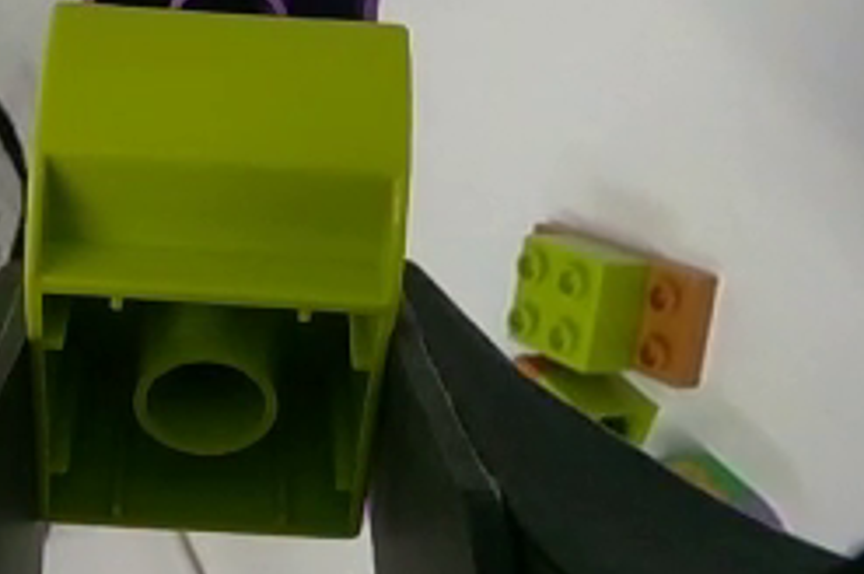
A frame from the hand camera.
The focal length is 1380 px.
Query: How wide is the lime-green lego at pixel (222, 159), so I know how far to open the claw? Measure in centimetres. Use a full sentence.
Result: The width of the lime-green lego at pixel (222, 159) is 3.1 cm.
